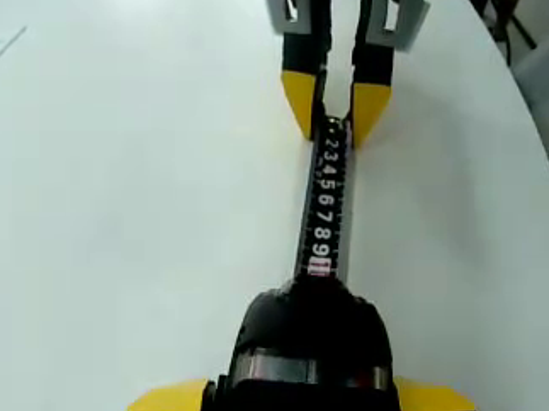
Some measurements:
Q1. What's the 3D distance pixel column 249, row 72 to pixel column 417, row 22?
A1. 0.144m.

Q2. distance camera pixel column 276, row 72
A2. 0.267m.

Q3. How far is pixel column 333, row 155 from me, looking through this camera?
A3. 0.207m.

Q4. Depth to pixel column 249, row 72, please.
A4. 0.267m.

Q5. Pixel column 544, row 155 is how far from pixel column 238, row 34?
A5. 0.280m.

